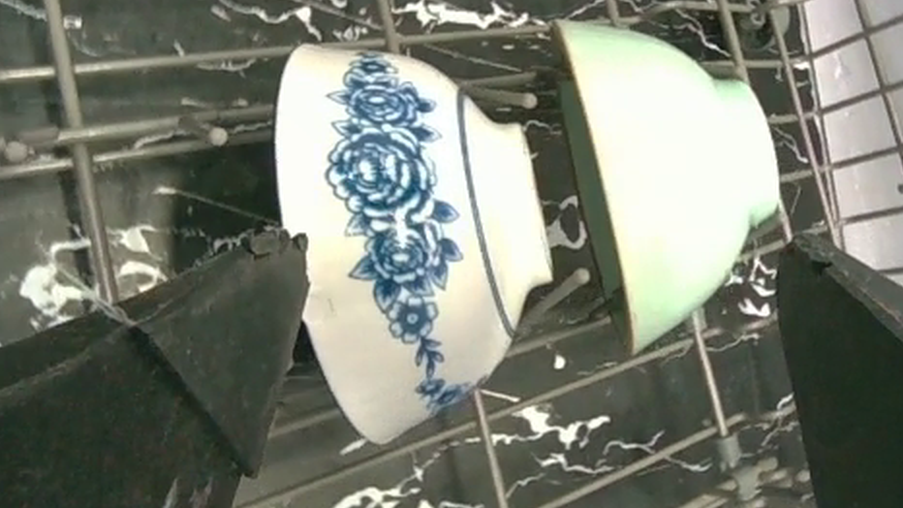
Tell me which way, left or right, the TCP should go for the mint-green bowl at (665, 125). -> Right.
sideways offset the blue-patterned white bowl at (404, 173) vs gripper -> 3.5 centimetres left.
Along the approach axis only, how far from the fingertips to the blue-patterned white bowl at (404, 173)? -> Roughly 4.7 centimetres.
